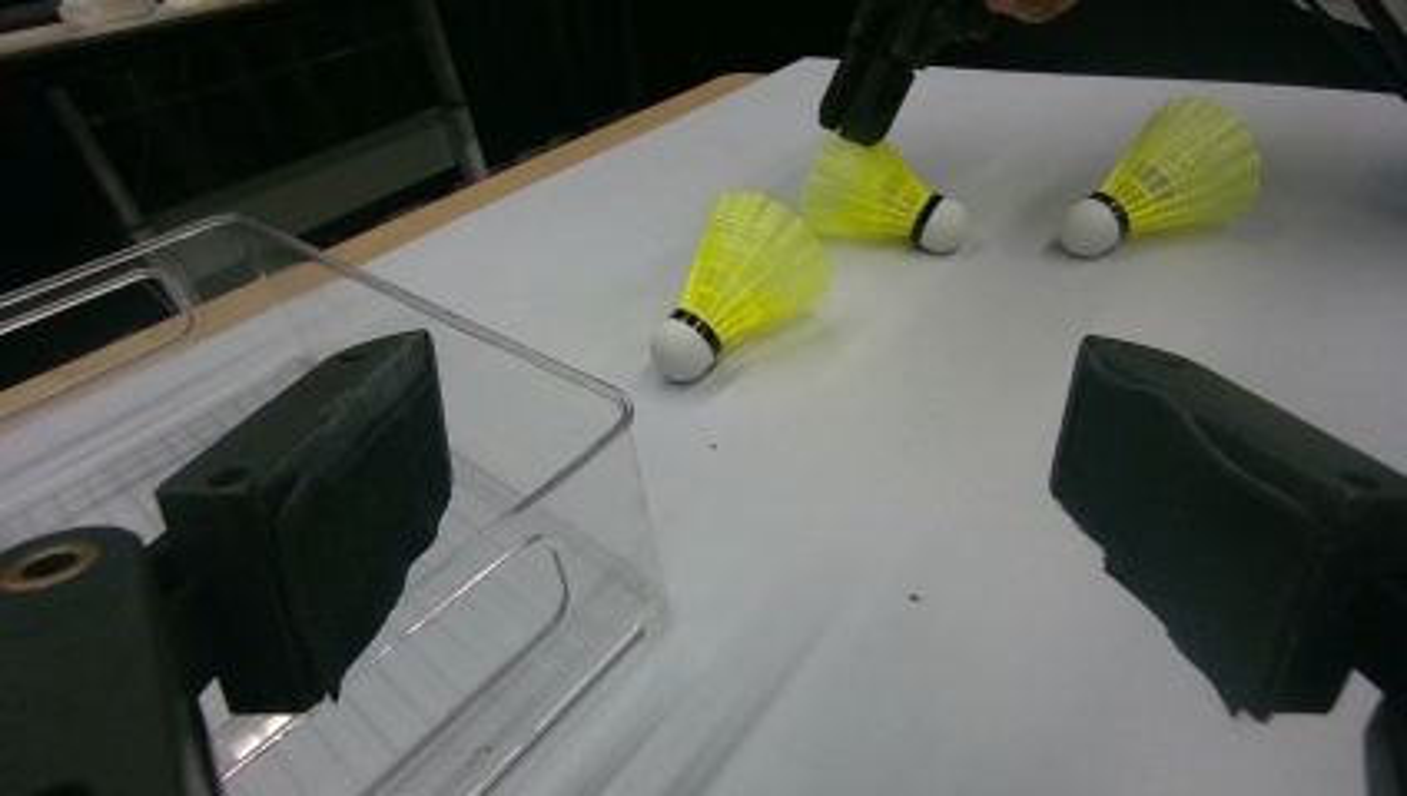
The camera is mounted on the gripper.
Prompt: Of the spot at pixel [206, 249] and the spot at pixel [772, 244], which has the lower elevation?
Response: the spot at pixel [772, 244]

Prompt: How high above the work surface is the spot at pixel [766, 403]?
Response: 0.000 m

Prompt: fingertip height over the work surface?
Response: 0.110 m

